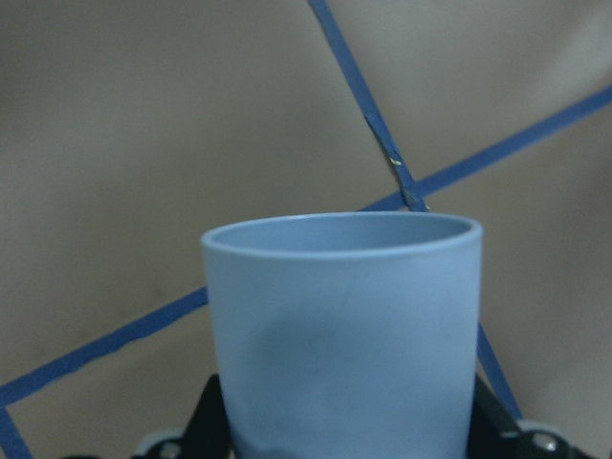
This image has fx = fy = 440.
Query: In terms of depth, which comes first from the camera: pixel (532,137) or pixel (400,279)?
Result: pixel (400,279)
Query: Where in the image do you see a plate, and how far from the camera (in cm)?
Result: plate not found
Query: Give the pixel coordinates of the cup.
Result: (345,335)
